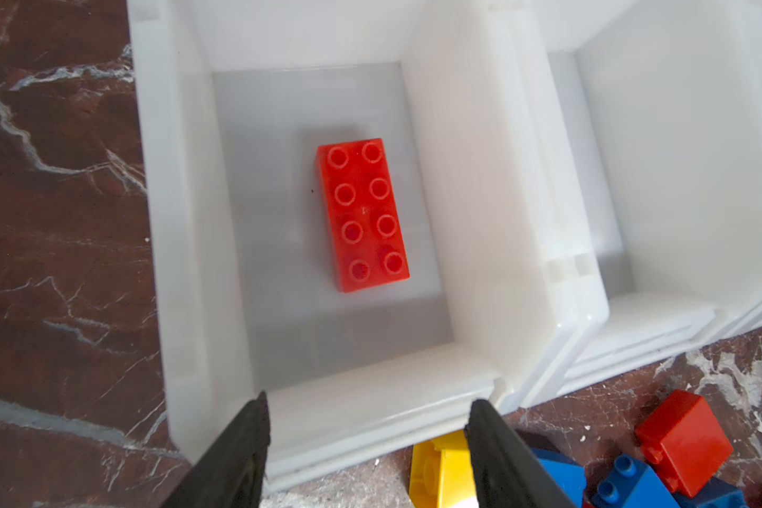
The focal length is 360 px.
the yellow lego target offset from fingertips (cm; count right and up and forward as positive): (+3.1, -6.6, +2.1)
